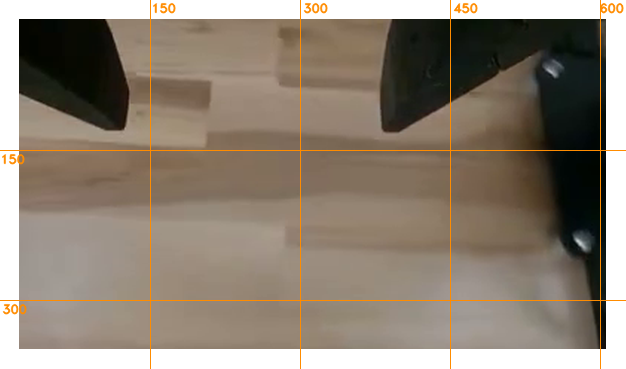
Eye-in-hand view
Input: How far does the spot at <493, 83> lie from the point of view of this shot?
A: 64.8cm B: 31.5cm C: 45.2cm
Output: B
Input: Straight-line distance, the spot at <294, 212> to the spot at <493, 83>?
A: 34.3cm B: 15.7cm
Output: B
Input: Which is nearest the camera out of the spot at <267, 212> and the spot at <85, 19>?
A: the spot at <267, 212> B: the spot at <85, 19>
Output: B
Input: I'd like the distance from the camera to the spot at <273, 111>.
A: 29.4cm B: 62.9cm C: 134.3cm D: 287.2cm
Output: A
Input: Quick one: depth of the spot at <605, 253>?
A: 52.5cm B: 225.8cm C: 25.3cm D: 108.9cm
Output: C
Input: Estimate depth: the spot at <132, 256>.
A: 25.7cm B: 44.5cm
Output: A
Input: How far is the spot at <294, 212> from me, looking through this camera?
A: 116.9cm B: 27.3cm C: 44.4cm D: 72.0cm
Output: B
